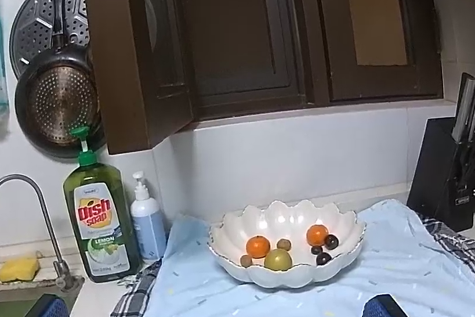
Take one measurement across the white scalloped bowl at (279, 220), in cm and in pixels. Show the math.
Physical size ≈ 27.1 cm
Edge pixels: (209, 244), (361, 244)
Apparent size = 361 - 209 = 152 px
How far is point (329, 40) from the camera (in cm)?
74.2
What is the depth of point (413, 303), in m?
0.45
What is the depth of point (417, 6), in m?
0.73
